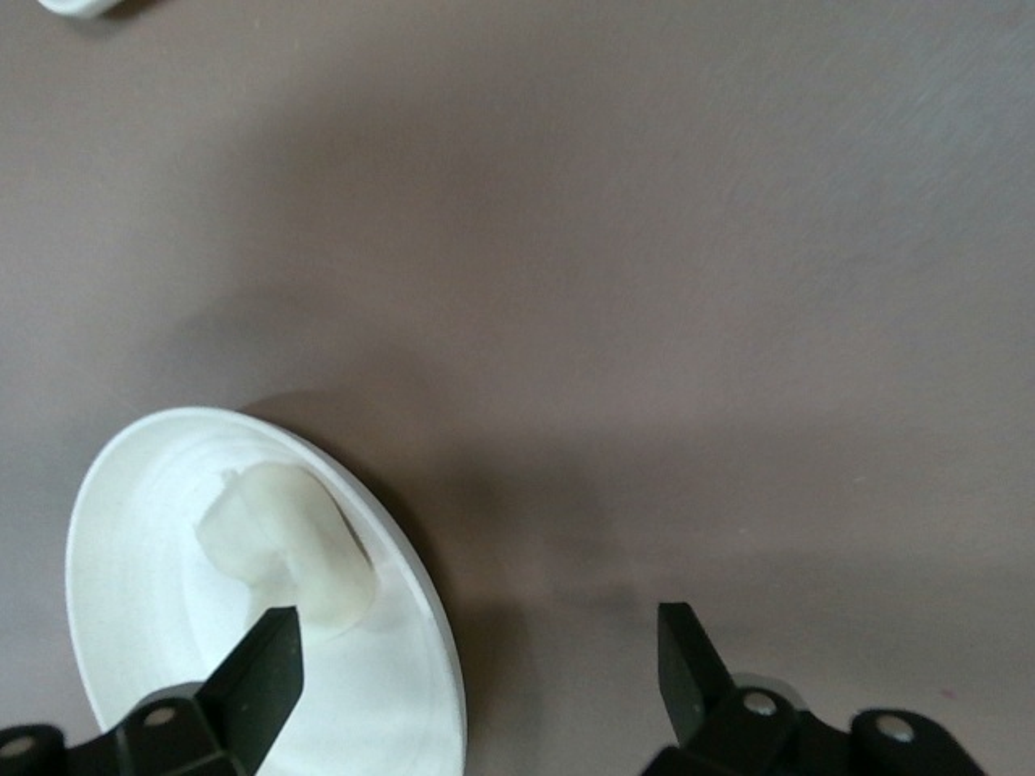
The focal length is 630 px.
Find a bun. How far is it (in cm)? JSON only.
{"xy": [293, 560], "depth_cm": 20.5}
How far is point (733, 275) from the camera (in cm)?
16.5
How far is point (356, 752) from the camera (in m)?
0.220
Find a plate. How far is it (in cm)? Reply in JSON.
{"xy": [146, 649], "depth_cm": 24.7}
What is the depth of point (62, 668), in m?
0.314
